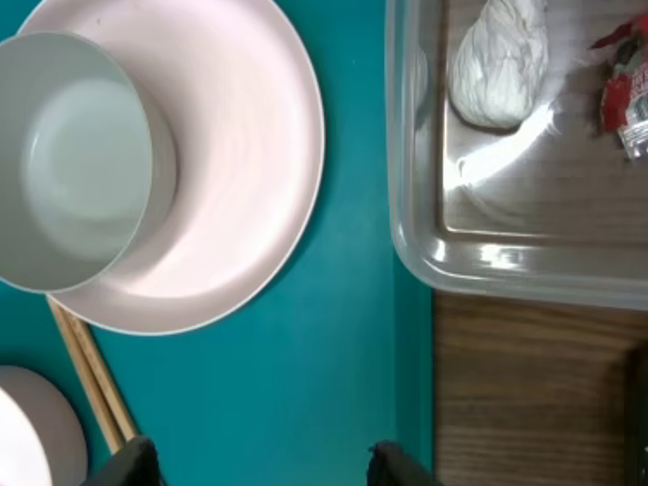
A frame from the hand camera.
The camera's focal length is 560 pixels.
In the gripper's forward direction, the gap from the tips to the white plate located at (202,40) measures 22.9 cm.
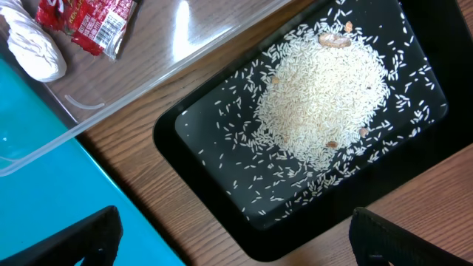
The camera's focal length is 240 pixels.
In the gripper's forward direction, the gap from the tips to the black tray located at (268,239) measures 12.5 cm.
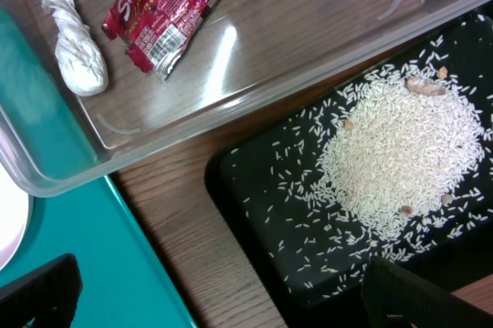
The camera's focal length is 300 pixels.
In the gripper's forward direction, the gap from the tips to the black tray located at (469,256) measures 12.2 cm.
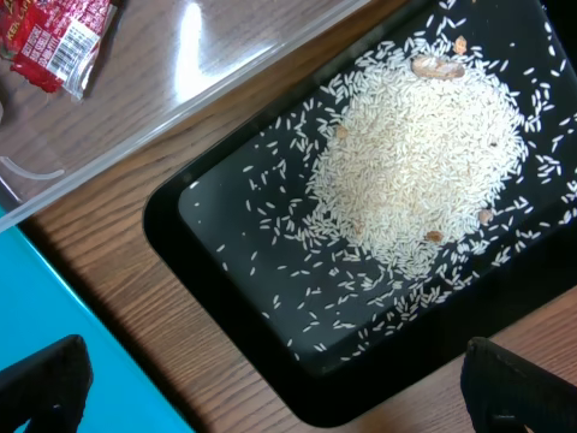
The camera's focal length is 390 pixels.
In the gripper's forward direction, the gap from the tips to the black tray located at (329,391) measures 12.4 cm.
